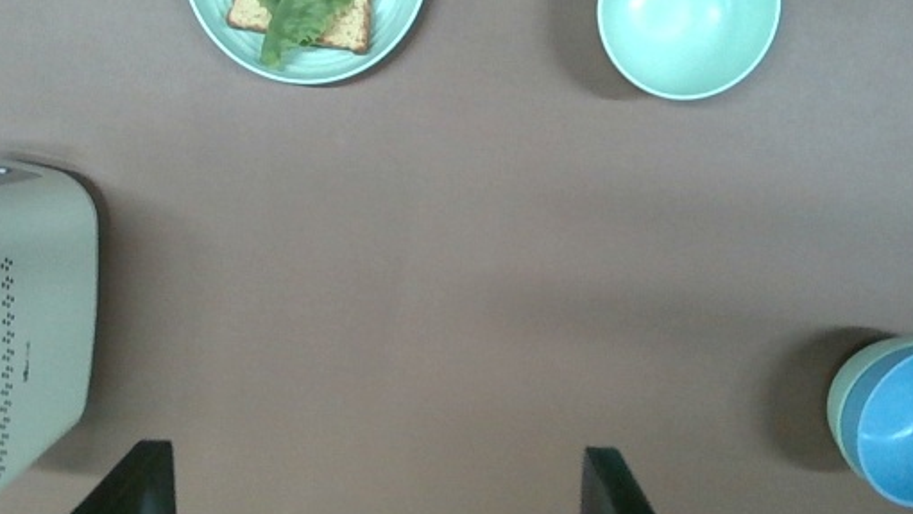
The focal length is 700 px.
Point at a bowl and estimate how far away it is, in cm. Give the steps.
Position in the image: (690, 0)
Edges: (598, 6), (779, 6)
Apparent span = 779 - 598 = 181 px
True span ≈ 13.4 cm
Depth = focal length × true span / apparent span = 700 × 13.4 / 181 = 51.8 cm
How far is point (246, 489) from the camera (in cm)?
65.9
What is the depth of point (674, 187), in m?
0.593
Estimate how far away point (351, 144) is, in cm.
59.6
